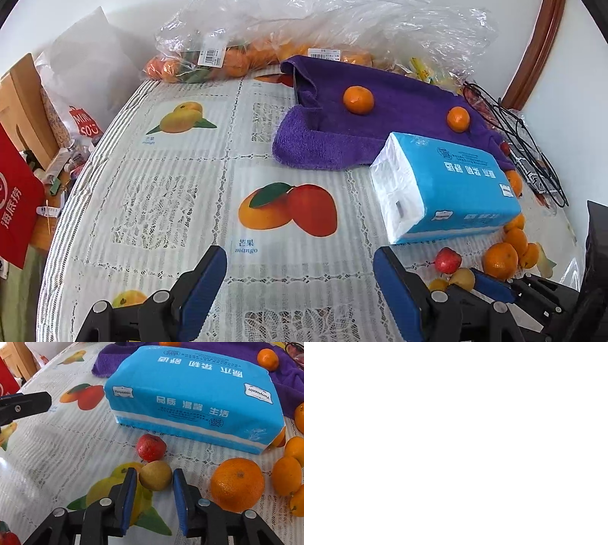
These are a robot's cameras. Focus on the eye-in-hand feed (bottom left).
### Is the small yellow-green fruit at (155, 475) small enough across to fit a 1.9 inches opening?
yes

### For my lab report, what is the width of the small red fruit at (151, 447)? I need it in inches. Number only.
1.0

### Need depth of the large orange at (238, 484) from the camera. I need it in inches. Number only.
3.5

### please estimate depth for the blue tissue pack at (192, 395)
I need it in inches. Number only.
4.2

